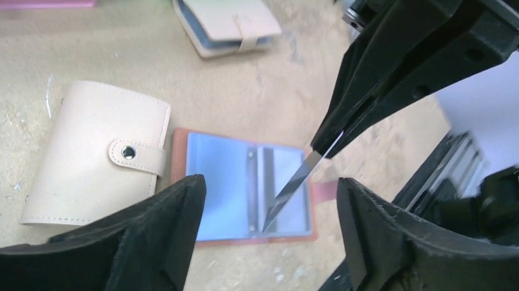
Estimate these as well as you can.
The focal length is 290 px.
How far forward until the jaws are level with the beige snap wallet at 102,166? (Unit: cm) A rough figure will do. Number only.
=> 4
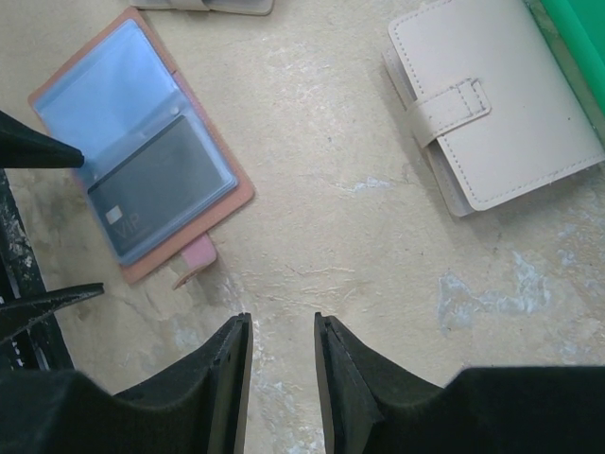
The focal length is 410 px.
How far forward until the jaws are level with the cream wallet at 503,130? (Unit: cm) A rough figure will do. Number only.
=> 9
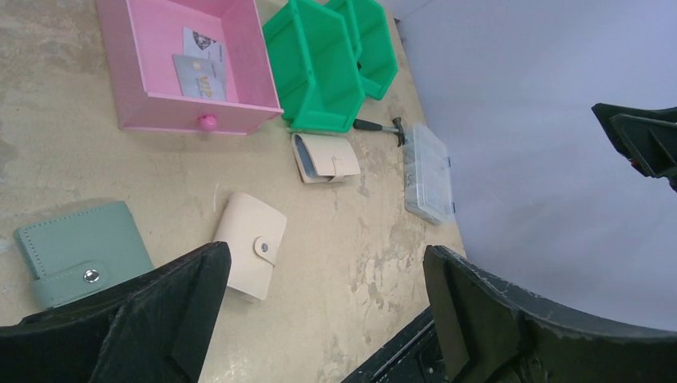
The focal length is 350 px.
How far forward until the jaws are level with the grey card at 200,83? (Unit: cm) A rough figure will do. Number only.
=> 29
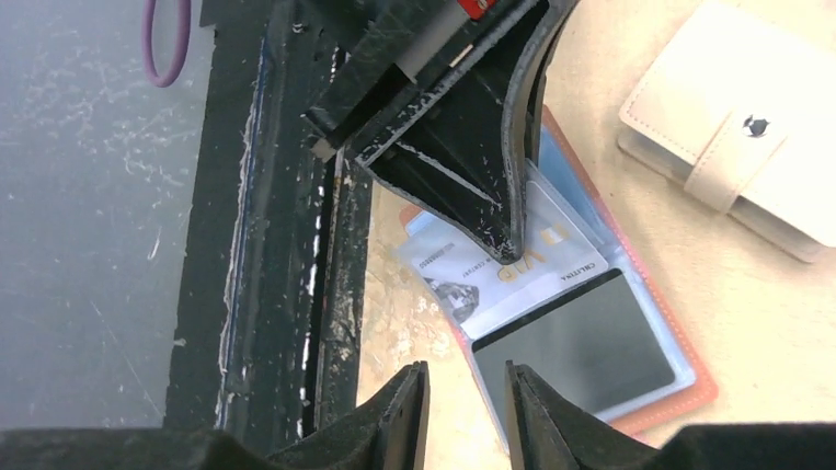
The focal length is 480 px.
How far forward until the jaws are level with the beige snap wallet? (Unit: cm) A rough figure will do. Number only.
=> 9
